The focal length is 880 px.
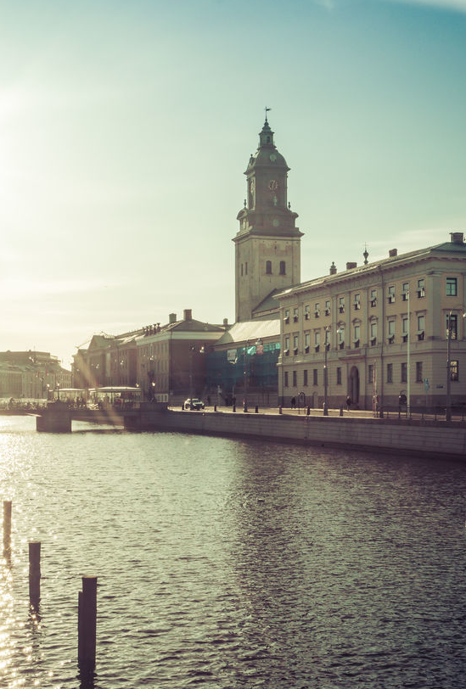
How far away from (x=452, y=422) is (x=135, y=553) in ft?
108

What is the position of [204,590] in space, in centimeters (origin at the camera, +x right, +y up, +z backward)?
(-70, -599, -2114)

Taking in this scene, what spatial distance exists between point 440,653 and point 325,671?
2.41m

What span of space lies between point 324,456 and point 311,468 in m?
9.24

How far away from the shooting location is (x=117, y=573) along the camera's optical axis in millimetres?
23070

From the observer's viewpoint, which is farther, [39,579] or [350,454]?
[350,454]

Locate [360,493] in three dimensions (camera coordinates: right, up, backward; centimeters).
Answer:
(590, -695, -4096)

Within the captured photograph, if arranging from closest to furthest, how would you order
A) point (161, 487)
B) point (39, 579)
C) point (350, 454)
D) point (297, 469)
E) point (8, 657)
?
1. point (8, 657)
2. point (39, 579)
3. point (161, 487)
4. point (297, 469)
5. point (350, 454)

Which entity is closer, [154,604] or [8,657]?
[8,657]

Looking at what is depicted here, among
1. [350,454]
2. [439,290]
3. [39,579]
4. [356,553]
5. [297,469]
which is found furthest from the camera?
[439,290]

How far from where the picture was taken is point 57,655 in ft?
52.7

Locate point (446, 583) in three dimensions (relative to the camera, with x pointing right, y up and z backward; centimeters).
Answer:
(533, -598, -2202)

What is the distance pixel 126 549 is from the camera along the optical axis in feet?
87.5

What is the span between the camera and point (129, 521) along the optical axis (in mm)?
32763

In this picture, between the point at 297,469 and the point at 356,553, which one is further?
the point at 297,469

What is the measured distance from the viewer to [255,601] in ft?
66.2

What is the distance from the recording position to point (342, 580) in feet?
73.5

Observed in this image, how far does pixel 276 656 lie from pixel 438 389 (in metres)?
65.4

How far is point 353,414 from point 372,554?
173ft

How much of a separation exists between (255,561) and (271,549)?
83.2 inches

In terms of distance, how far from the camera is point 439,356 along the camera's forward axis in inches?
3149

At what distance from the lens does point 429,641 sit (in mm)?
16927

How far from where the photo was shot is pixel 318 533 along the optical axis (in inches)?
1183
